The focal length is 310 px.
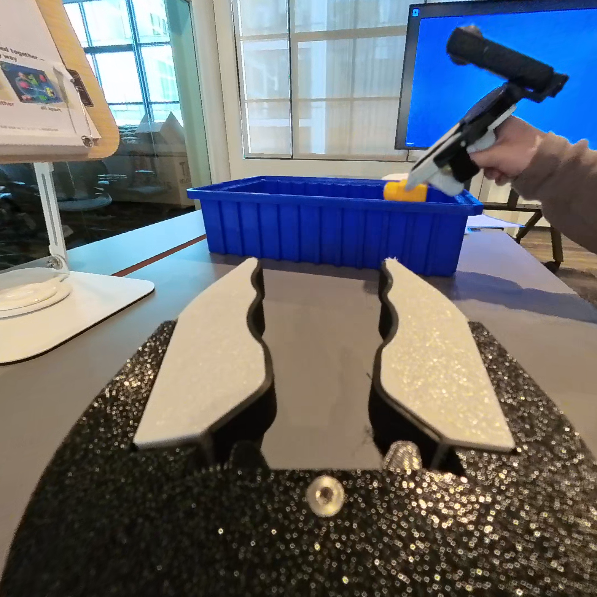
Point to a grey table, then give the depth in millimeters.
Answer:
[510,293], 361 millimeters

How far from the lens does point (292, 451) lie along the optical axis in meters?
0.187

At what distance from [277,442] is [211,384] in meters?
0.135

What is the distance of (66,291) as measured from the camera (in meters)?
0.376

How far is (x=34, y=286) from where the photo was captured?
382 mm

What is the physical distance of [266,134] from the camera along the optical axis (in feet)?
13.484

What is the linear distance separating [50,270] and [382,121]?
4.068 meters

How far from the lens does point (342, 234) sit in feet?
1.405

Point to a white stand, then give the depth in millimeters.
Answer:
(51, 309), 346 millimeters

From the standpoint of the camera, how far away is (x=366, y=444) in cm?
18.8

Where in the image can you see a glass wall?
(135, 76)

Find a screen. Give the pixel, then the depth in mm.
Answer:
(596,55), 1842 mm

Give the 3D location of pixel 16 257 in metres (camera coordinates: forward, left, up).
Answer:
(2.720, 2.289, 0.358)

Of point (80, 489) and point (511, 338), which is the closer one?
point (80, 489)

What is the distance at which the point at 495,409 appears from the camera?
6.5cm

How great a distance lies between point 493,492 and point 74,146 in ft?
1.484

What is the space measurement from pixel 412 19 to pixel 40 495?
3.028 meters

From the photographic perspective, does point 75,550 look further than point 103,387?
No

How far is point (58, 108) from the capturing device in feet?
1.167

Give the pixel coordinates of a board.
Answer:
[28,76]

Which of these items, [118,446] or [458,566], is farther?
[118,446]

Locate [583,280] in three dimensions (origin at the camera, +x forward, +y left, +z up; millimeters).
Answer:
(2162, -2204, 142)
